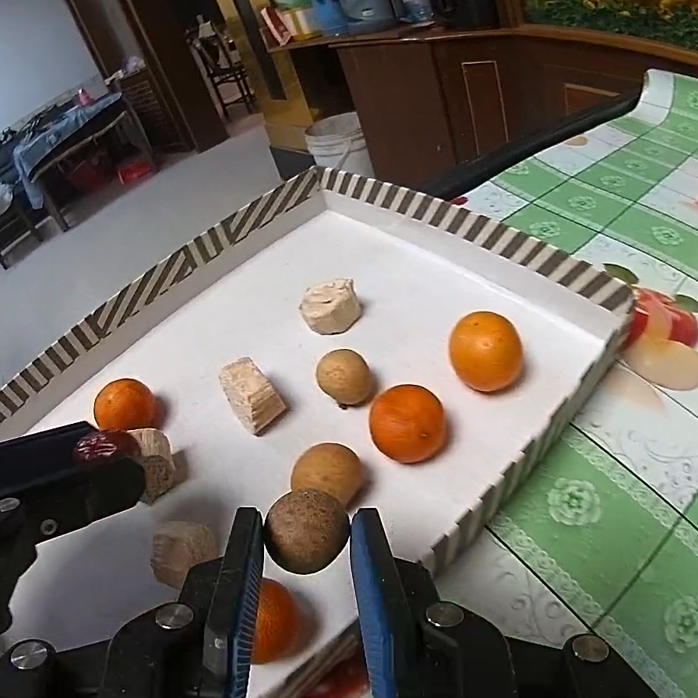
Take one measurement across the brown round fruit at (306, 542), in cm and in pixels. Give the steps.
Real size ≈ 2.1 cm
Edges: (306, 489), (306, 573)
Size in pixels = 573 - 489 = 84 px
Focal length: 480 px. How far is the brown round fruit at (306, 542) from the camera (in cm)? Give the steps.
Depth = focal length × real size / size in pixels = 480 × 2.1 / 84 = 12.0 cm
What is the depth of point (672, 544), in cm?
13.3
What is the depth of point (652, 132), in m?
0.328
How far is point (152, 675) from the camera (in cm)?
6.3
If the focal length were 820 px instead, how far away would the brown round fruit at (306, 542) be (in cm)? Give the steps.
Depth = focal length × real size / size in pixels = 820 × 2.1 / 84 = 20.5 cm
